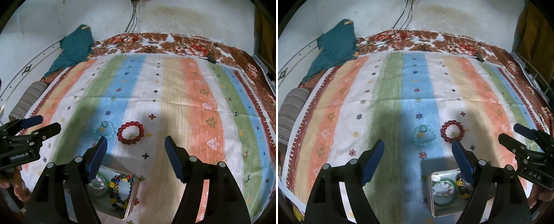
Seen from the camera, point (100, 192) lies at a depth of 18.4 cm.
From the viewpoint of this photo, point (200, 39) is 61.7 cm away.
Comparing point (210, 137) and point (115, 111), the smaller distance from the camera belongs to point (210, 137).
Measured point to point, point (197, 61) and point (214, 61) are 15.3 cm apart.
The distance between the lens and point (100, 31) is 76.6 cm.
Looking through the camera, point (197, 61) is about 50.5 cm away.
